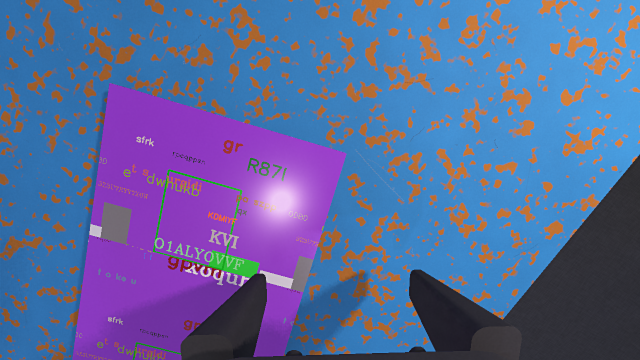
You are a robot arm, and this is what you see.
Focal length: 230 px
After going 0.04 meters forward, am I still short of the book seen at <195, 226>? no
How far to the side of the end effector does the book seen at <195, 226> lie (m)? 0.077 meters to the left
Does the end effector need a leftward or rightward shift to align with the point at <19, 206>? left
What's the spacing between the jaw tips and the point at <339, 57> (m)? 0.117 meters
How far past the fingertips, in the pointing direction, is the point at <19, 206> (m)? 0.030 meters
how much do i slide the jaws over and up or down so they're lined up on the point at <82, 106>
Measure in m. 0.138 meters to the left; 0.089 meters up
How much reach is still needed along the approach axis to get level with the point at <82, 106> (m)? 0.029 meters
